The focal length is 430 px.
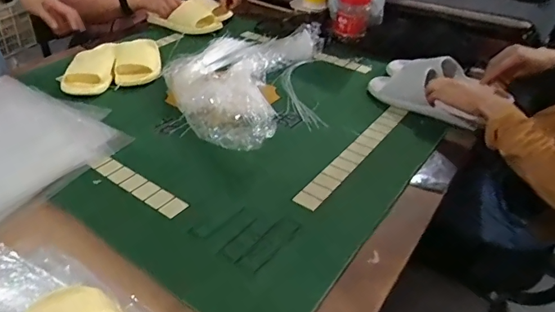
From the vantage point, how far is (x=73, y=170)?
70.9 centimetres

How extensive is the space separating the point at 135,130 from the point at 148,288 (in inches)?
15.30

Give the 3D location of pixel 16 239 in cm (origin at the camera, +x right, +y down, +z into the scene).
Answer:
(-36.5, 11.6, 57.6)

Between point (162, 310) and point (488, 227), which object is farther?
point (488, 227)

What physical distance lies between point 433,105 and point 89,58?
0.828 m

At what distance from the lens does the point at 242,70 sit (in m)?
1.032

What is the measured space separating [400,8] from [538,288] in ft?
2.665

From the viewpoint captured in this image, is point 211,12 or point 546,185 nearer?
point 546,185

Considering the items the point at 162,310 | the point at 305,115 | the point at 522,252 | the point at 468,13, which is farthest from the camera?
the point at 468,13

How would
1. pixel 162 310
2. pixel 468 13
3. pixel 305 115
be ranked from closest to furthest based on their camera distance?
pixel 162 310
pixel 305 115
pixel 468 13

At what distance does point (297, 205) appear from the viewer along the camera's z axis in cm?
69.6

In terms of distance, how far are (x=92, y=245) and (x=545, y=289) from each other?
910mm

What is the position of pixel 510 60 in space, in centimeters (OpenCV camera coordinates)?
(53.0, -22.3, 103.2)

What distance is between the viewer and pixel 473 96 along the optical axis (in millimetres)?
896

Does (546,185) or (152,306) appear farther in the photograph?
(546,185)

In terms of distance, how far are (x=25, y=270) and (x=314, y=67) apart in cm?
83.2

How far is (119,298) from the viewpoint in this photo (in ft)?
1.718

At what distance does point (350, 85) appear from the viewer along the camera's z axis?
42.38 inches

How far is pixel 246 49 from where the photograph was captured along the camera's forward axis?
1.169m

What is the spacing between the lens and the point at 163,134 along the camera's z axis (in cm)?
83.6

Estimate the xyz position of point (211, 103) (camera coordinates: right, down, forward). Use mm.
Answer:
(-136, -107, 861)

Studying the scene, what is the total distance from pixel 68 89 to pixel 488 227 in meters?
1.017

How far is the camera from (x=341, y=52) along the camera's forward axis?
1.384 meters
